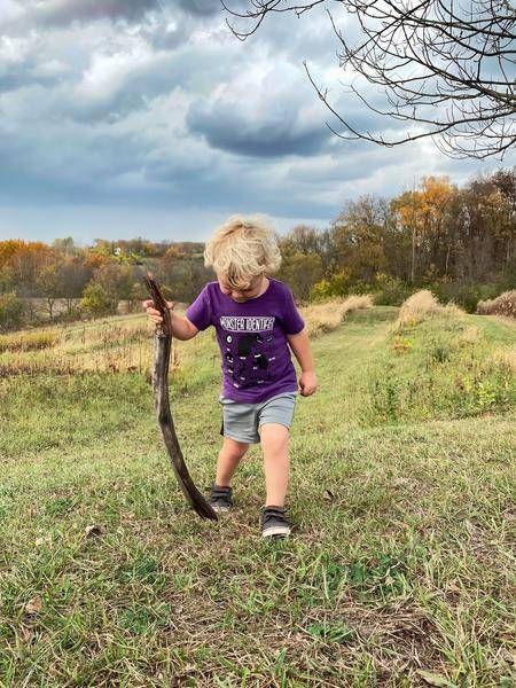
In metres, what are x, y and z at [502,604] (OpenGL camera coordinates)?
(0.90, -0.96, -2.25)

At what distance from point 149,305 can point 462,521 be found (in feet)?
5.91

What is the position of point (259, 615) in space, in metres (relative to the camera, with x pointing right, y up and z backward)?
(0.01, -1.01, -2.27)

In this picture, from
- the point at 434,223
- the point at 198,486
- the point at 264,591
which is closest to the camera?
the point at 264,591

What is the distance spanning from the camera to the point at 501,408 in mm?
8094

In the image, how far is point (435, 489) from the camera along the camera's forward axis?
3.41 m

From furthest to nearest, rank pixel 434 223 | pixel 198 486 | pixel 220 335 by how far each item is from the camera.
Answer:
pixel 434 223 → pixel 198 486 → pixel 220 335

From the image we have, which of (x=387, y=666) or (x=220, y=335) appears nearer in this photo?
(x=387, y=666)

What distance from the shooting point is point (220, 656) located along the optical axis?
6.81 feet

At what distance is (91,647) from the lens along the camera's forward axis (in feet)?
7.08

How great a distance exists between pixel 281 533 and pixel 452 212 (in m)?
48.9

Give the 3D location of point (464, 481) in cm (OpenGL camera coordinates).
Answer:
(117, -78, -348)

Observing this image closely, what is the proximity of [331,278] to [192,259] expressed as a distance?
10.8 meters

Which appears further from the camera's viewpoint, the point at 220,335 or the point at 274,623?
the point at 220,335

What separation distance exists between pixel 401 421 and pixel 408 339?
7.78 metres

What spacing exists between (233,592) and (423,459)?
2.11m

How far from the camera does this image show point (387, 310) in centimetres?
2691

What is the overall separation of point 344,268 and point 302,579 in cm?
4390

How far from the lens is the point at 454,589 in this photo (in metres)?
2.33

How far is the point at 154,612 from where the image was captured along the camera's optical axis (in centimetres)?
230

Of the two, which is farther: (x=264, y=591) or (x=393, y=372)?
(x=393, y=372)

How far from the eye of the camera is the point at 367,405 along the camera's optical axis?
10023 mm

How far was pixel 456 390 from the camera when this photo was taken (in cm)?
950
